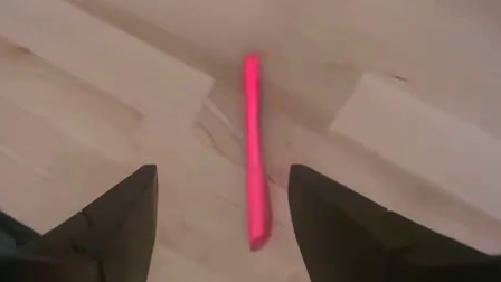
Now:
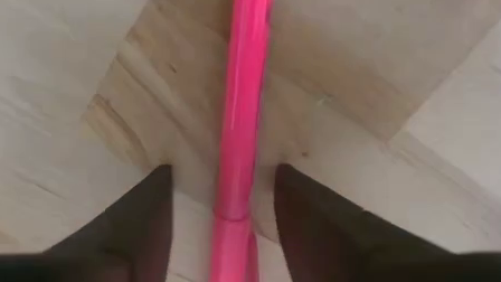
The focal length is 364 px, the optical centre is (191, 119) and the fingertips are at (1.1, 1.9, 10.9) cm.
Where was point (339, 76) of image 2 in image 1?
[297, 108]
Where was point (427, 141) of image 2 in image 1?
[342, 132]
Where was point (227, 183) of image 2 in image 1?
[250, 154]
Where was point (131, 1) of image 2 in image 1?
[205, 83]
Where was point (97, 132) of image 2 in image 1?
[196, 137]
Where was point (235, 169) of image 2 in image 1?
[252, 147]
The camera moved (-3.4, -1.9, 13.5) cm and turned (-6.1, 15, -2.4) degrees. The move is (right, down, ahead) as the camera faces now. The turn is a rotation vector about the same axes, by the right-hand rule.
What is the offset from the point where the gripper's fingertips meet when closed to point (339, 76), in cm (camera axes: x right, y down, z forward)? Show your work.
Match in image 1: (297, 108)
Lens distortion: small
With the camera's turn undone = (297, 108) rotated by (6.1, -15, 2.4) degrees = (200, 72)
Disparity in x = 200 − 339 = -139 px
Pixels from centre = 200 − 191 = 9 px
Depth = (focal length × move right − pixels from centre × move ahead) / disparity = (364 × (-3.4) − 9 × 13.5) / (-139) = (-1237.6 − 121.5) / (-139) = -1359.1 / (-139) = 9.8 cm
Right of the camera = (x − centre x) × depth / focal length = (339 − 191) × 9.8 / 364 = 4.0 cm
Down from the camera = (y − centre y) × depth / focal length = (76 − 119) × 9.8 / 364 = -1.2 cm
Offset = (right, down, depth) − fingertips = (4.0, -1.2, 9.8) − (1.1, 1.9, 10.9) = (2.9, -3.1, -1.1) cm
Between the fingers? no
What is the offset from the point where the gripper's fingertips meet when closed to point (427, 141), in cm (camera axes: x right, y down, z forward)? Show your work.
Match in image 1: (342, 132)
Lens distortion: small
With the camera's turn undone = (342, 132) rotated by (6.1, -15, 2.4) degrees = (239, 97)
Disparity in x = 239 − 427 = -188 px
Pixels from centre = 239 − 191 = 48 px
Depth = (focal length × move right − pixels from centre × move ahead) / disparity = (364 × (-3.4) − 48 × 13.5) / (-188) = (-1237.6 − 648) / (-188) = -1885.6 / (-188) = 10.0 cm
Right of the camera = (x − centre x) × depth / focal length = (427 − 191) × 10.0 / 364 = 6.5 cm
Down from the camera = (y − centre y) × depth / focal length = (141 − 119) × 10.0 / 364 = 0.6 cm
Offset = (right, down, depth) − fingertips = (6.5, 0.6, 10.0) − (1.1, 1.9, 10.9) = (5.4, -1.3, -0.9) cm
Between the fingers? no
